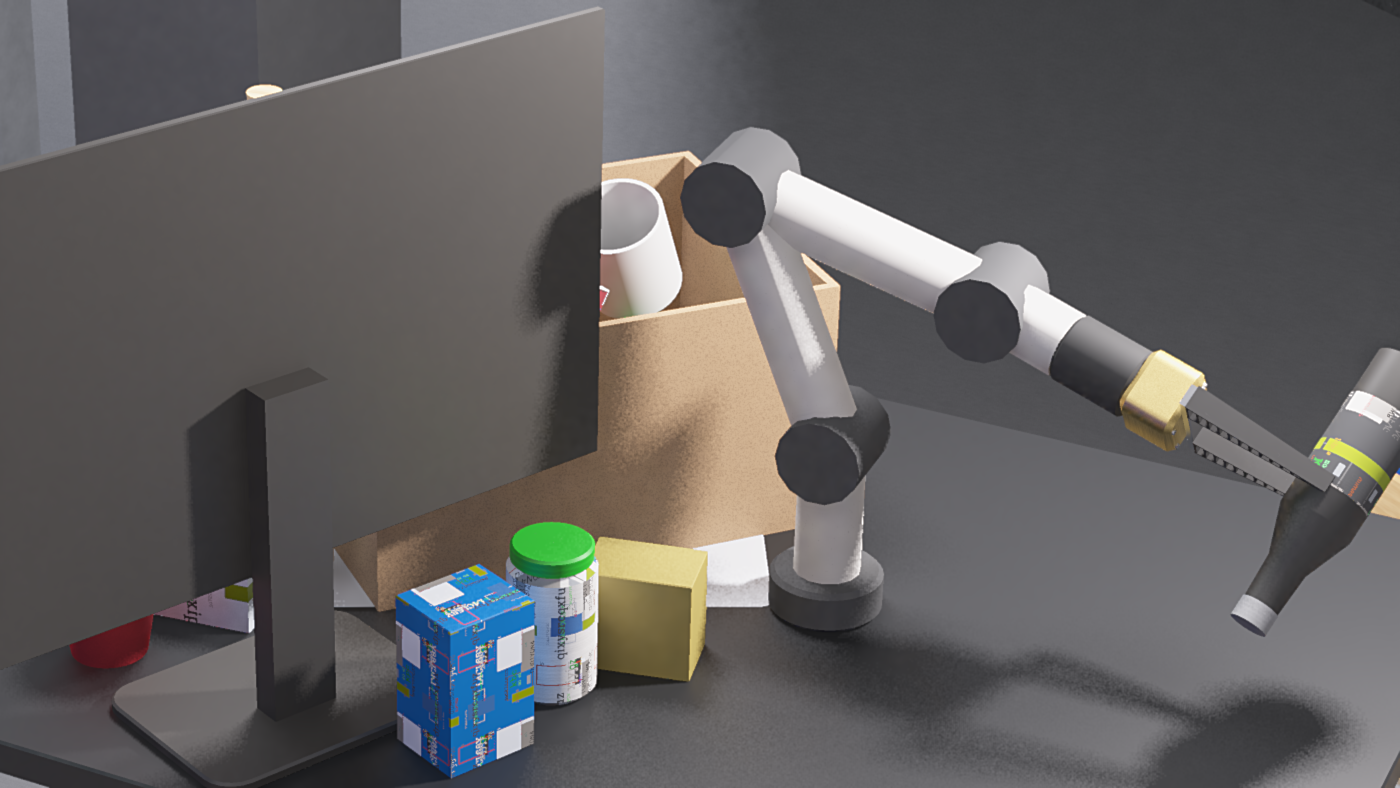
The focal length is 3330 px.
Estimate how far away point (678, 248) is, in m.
2.982
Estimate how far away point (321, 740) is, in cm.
247.0
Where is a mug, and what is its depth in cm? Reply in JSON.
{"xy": [636, 251], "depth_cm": 274.5}
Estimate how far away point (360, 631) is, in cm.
261.0
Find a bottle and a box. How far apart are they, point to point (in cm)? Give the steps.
Bottle: pixel (1345, 502), depth: about 244.4 cm
Box: pixel (650, 608), depth: about 255.4 cm
Gap in the image plane: about 51.9 cm
Depth gap = 255.4 - 244.4 = 11.0 cm
Straight-line distance = sqrt(gap in the image plane^2 + depth gap^2) = sqrt(51.9^2 + 11.0^2) = 53.1 cm
